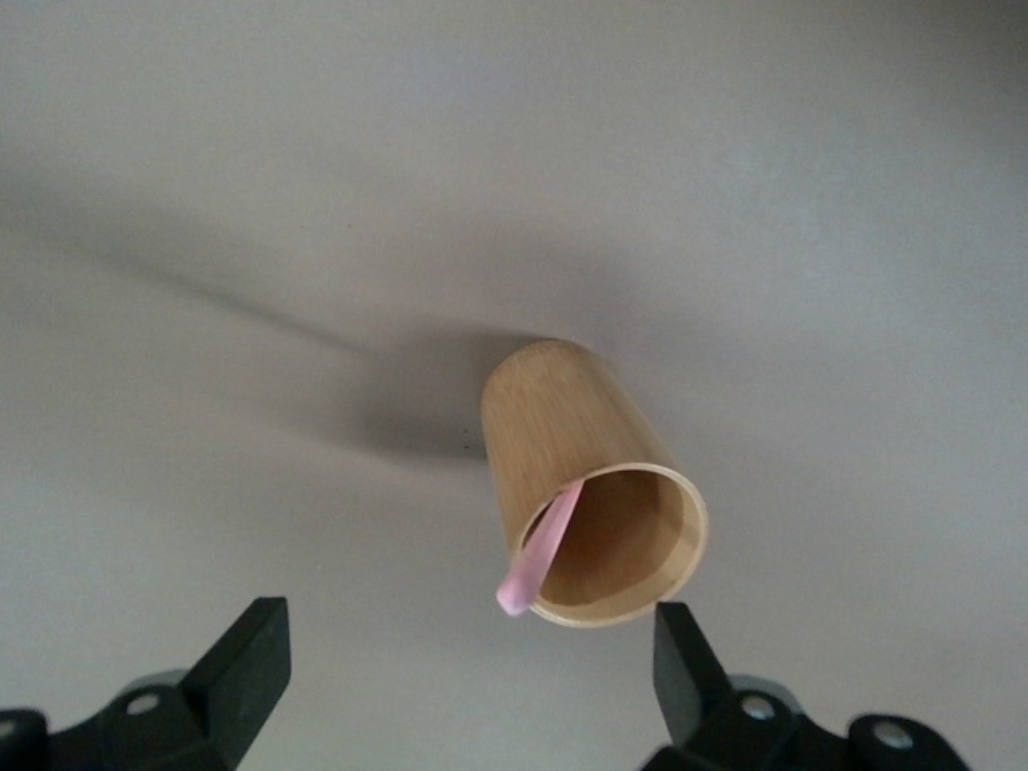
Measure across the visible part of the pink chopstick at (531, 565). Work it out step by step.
Real size ~ 5.6 cm
Endpoints: (507, 612), (578, 480)
Size in the image = sqrt((578 - 507)**2 + (612 - 480)**2) = 150 px
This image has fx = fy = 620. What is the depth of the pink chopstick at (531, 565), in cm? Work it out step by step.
Distance from the camera = focal length * real size / size in the image = 620 * 5.6 / 150 = 23.1 cm
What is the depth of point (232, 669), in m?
0.119
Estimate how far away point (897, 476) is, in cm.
42.2
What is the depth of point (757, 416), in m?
0.382
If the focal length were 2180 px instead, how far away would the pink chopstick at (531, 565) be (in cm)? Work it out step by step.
Distance from the camera = focal length * real size / size in the image = 2180 * 5.6 / 150 = 81.4 cm
